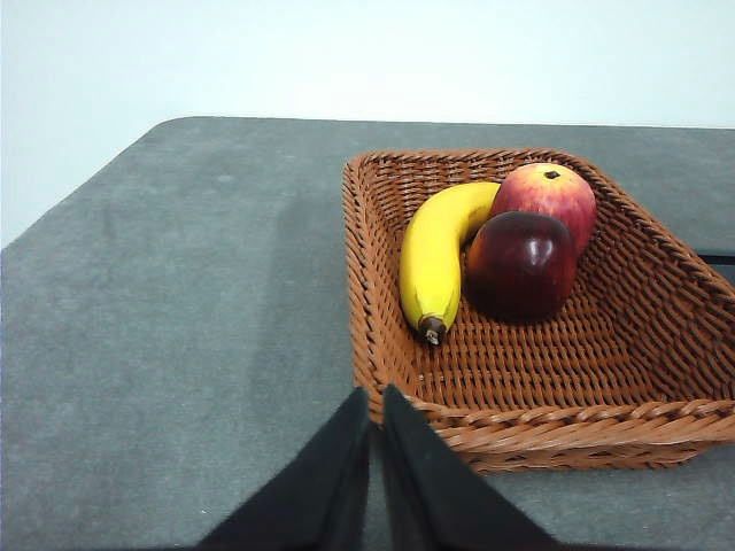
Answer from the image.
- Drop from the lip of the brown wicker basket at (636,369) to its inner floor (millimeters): 51
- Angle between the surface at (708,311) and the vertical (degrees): 25
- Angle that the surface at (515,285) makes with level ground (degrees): 83
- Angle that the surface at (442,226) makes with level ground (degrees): 20
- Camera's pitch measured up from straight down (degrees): 57
